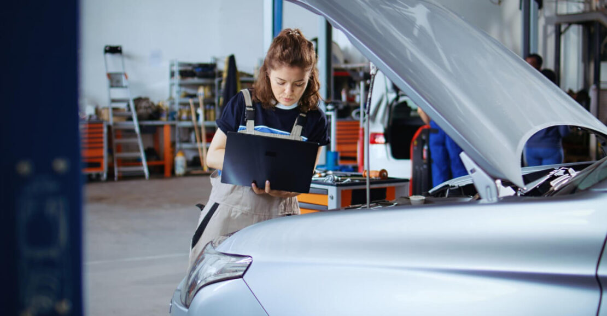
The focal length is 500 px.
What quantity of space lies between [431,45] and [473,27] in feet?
0.82

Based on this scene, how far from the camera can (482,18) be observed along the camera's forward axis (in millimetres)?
11195

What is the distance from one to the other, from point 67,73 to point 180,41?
10.7m

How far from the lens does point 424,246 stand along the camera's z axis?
932 millimetres

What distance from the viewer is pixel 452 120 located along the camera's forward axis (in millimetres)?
979

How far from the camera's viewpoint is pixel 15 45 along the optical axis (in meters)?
0.42

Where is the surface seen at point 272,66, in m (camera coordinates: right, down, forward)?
(-0.11, -0.33, 1.84)

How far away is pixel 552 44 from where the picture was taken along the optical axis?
10.9m

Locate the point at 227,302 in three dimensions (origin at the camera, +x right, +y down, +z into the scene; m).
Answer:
(-0.17, 0.32, 1.12)

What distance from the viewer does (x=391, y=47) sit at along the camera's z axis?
104 cm

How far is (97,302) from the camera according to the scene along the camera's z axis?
116 inches

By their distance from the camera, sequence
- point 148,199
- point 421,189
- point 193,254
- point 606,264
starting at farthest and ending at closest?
1. point 148,199
2. point 421,189
3. point 193,254
4. point 606,264

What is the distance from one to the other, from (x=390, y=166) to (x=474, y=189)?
3190 mm

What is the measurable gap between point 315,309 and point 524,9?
281 inches

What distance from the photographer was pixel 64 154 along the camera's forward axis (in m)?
0.45

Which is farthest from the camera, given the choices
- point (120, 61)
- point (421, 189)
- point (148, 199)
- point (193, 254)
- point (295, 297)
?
point (120, 61)

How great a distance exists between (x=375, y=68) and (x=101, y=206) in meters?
5.58

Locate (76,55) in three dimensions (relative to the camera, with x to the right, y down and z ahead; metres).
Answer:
(-0.20, -0.09, 0.45)

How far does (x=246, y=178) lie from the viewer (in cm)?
177

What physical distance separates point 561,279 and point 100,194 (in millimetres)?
7339

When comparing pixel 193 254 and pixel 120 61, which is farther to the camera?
pixel 120 61

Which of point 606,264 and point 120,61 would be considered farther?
point 120,61

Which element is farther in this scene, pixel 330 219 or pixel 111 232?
pixel 111 232
